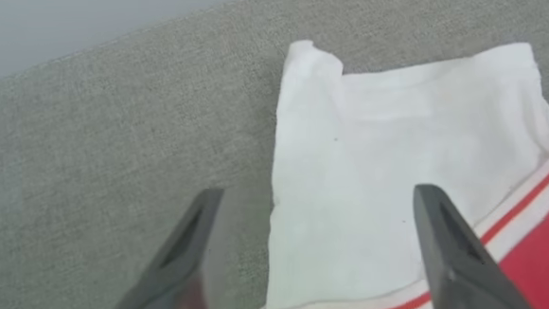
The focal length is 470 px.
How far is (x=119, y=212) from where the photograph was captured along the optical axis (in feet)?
0.72

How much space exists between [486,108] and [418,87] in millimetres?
34

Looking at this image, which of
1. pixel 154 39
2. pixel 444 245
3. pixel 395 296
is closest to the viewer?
pixel 444 245

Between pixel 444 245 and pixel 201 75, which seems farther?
pixel 201 75

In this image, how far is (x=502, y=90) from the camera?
0.21m

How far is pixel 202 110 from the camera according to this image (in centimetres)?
23.7

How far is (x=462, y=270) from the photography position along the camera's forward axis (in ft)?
0.26

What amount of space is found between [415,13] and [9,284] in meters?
0.24

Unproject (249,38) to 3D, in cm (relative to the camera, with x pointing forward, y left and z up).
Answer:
(25.5, 1.4, 6.3)

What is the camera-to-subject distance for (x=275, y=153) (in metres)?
0.21

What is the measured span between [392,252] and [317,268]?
32 millimetres

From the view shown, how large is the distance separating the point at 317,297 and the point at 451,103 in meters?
0.11

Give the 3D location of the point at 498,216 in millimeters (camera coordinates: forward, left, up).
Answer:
(200, -100, -28)

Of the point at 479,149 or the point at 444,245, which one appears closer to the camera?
the point at 444,245

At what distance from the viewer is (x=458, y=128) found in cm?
21.6

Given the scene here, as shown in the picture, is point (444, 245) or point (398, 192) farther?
point (398, 192)

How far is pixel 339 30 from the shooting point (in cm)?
25.0

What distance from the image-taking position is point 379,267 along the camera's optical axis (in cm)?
19.6

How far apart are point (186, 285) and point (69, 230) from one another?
15.7 centimetres

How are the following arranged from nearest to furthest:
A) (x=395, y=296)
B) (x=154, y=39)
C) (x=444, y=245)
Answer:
(x=444, y=245), (x=395, y=296), (x=154, y=39)

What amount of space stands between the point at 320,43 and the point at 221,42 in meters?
0.05

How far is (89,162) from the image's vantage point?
231 mm

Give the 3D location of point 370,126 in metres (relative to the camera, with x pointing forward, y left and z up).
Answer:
(0.222, -0.046, 0.013)
